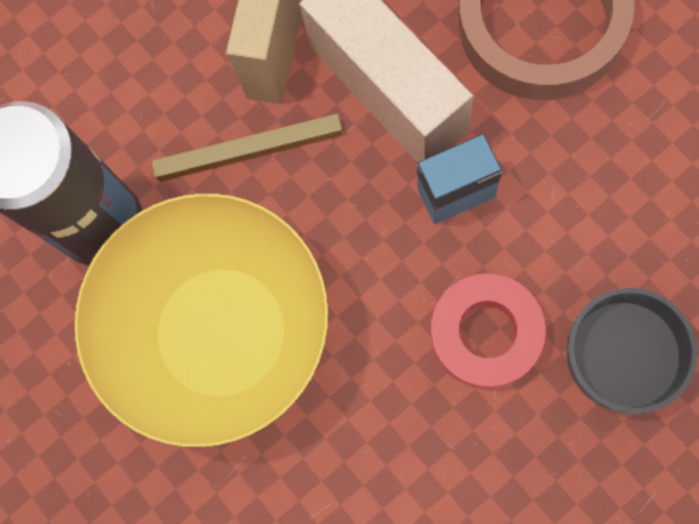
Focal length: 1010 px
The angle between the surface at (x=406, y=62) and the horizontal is 0°.
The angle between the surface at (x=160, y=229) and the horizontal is 66°.
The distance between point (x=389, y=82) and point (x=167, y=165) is 14.5 centimeters.
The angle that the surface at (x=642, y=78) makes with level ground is 0°.
